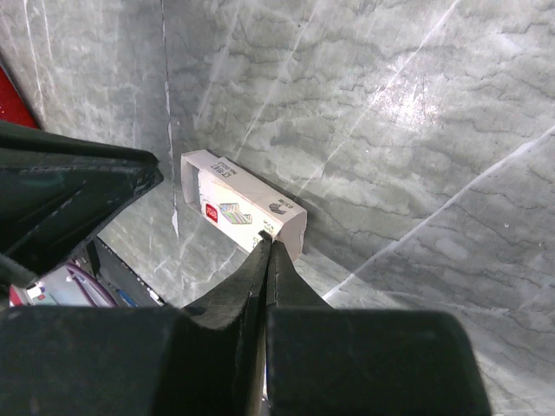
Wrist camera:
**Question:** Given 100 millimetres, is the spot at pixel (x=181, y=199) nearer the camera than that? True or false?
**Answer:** False

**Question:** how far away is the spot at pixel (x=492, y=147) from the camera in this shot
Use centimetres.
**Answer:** 9.4 centimetres

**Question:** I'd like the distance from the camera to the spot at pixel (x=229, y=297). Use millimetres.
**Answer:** 84 millimetres

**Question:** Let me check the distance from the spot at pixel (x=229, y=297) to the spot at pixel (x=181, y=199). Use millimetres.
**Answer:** 143 millimetres

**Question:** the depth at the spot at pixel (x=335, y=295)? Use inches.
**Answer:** 6.4 inches

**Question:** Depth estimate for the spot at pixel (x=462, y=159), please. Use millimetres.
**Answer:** 100 millimetres

